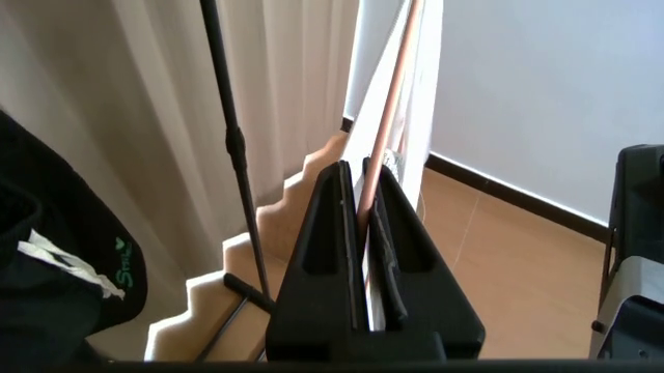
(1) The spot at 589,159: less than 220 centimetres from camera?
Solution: yep
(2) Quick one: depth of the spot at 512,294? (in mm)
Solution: 1283
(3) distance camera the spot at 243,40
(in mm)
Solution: 808
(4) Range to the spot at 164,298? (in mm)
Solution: 1105
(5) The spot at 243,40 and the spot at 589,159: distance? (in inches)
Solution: 49.7
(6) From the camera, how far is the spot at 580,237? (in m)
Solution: 1.454
